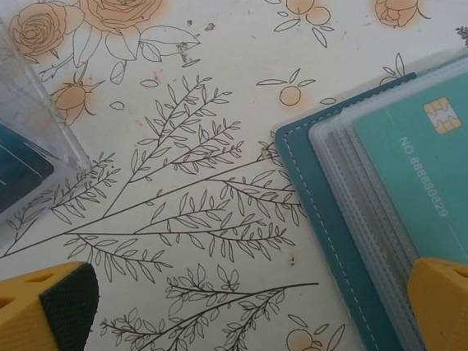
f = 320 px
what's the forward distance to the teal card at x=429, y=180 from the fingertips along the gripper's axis Around 2.2 cm.
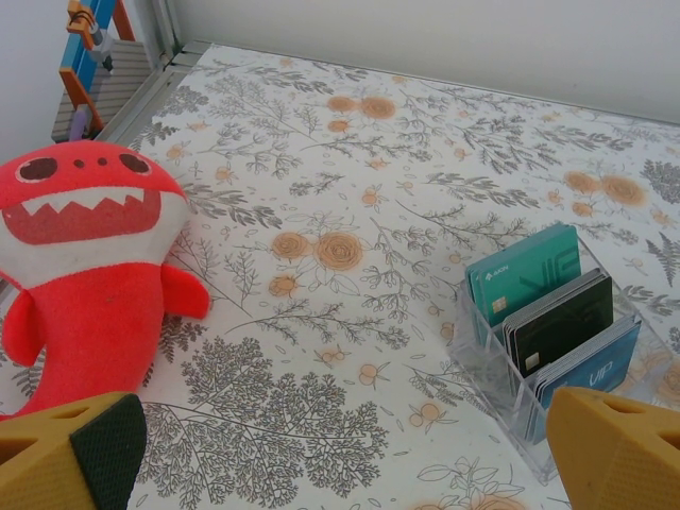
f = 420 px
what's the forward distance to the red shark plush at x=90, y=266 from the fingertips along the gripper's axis Around 14.8 cm.
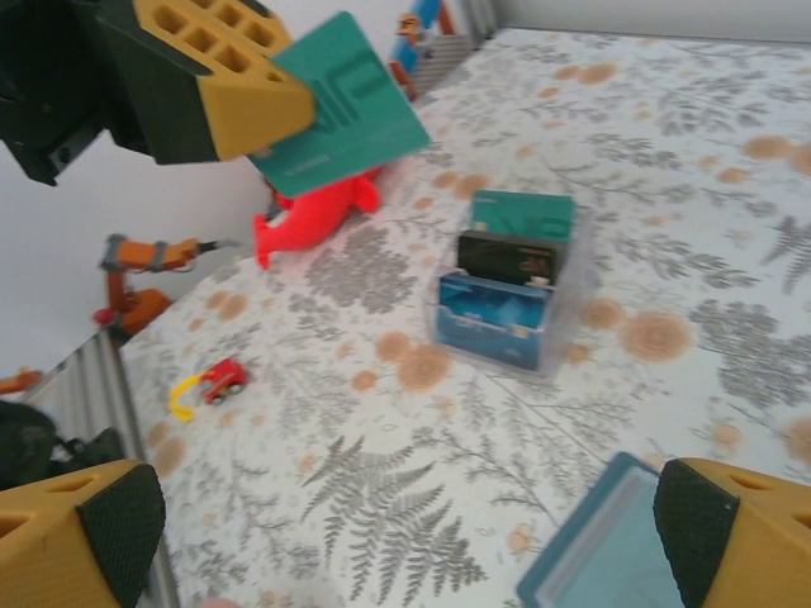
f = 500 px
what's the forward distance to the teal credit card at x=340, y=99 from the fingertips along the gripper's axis Around 12.7 cm.
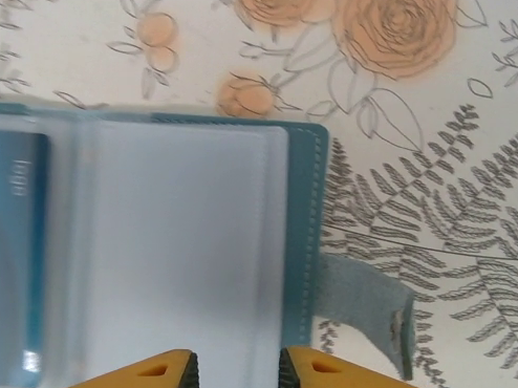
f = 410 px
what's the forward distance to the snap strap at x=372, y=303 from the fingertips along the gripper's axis Around 4.2 cm.
